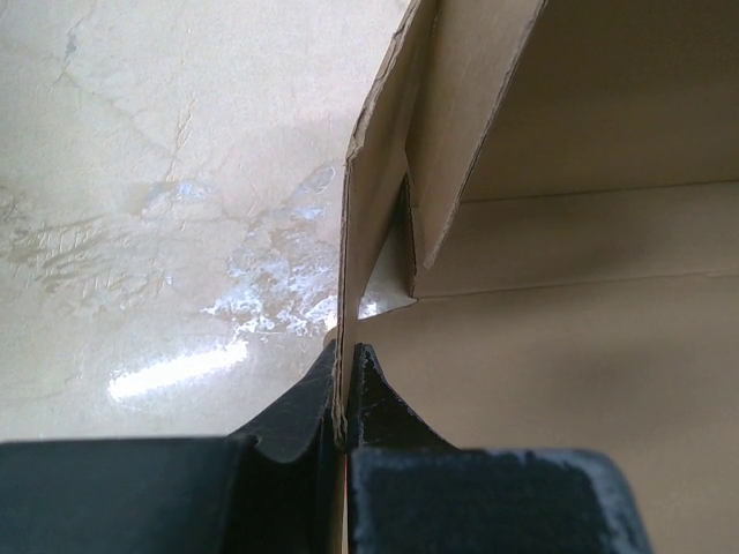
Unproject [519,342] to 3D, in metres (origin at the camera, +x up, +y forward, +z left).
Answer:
(-0.036, 0.266, -0.084)

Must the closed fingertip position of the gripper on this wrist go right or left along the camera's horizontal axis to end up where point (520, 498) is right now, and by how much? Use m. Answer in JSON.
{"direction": "right", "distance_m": 0.018}

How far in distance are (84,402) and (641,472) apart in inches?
12.40

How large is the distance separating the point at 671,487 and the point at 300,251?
25.1 cm

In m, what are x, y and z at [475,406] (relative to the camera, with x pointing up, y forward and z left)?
(-0.072, 0.258, -0.056)

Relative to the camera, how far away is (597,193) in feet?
0.902

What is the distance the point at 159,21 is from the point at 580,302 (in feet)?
1.078

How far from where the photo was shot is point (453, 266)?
0.272 metres

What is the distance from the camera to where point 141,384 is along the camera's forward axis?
0.827ft

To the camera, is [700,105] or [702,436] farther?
[702,436]

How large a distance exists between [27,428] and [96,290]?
0.083m

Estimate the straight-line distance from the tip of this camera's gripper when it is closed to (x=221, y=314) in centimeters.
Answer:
14.1

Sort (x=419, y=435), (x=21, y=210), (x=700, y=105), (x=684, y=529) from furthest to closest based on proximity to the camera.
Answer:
(x=21, y=210)
(x=684, y=529)
(x=700, y=105)
(x=419, y=435)

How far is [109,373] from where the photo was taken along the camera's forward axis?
0.829 feet

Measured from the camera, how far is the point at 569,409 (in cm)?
25.8

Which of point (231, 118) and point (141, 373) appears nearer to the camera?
point (141, 373)

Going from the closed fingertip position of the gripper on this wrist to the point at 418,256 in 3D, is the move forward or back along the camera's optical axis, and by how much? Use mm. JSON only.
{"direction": "forward", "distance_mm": 124}

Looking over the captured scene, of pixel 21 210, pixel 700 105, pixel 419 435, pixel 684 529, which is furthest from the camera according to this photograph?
pixel 21 210

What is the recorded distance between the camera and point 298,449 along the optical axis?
0.068 metres

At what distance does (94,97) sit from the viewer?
0.286 meters

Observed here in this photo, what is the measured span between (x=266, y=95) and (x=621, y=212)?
237 mm

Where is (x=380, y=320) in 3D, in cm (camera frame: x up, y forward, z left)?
(-2.3, 26.6, -0.2)

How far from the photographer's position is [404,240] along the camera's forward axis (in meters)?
0.272

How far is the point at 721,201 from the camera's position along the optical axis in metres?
0.273

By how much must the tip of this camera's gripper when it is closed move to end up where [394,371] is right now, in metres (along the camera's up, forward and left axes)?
(-0.028, 0.112, -0.018)

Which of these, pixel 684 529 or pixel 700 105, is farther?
pixel 684 529
